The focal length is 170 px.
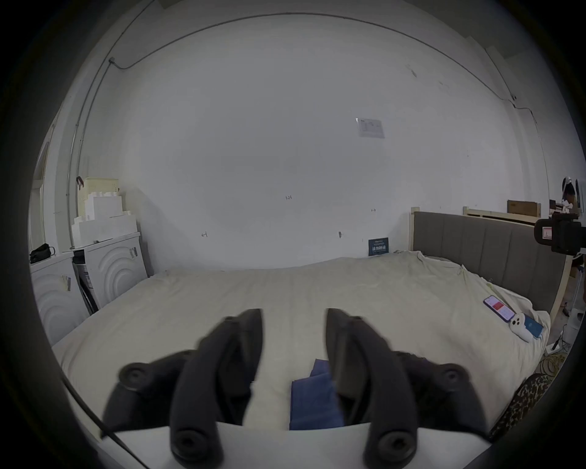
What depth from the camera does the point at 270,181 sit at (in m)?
1.133

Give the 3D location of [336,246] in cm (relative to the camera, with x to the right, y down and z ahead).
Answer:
(30.7, 8.7, 120.9)

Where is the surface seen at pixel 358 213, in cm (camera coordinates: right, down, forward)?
(46.8, -15.4, 117.8)

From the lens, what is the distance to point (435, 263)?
2.535 ft

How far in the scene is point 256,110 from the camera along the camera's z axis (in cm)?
104.0

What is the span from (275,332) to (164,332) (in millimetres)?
418

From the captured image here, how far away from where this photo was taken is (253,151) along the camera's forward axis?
1095 millimetres

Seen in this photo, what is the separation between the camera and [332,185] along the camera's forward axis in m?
1.145

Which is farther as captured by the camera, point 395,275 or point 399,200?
point 399,200

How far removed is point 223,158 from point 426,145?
5.530ft

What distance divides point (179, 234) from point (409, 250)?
72.05 inches

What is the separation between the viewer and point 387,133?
1084 mm

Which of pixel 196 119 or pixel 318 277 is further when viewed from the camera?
pixel 196 119

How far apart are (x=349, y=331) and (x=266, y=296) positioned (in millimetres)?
732

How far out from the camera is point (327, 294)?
723mm

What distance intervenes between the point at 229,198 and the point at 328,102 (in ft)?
3.360

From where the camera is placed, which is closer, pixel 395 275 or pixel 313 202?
pixel 395 275

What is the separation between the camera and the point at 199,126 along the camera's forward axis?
1041mm

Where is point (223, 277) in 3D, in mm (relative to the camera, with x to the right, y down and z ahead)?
(-435, 270, 1010)

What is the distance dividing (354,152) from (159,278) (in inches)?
64.79

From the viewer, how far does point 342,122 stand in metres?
1.071
